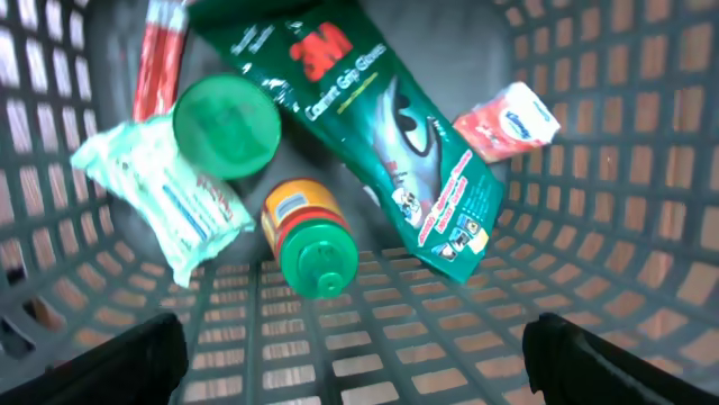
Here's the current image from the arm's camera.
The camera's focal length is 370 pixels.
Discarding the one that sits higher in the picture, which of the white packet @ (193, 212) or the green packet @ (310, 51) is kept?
the white packet
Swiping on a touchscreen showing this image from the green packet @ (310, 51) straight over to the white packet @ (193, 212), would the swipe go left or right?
left
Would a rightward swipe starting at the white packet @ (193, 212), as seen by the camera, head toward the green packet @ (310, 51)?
yes
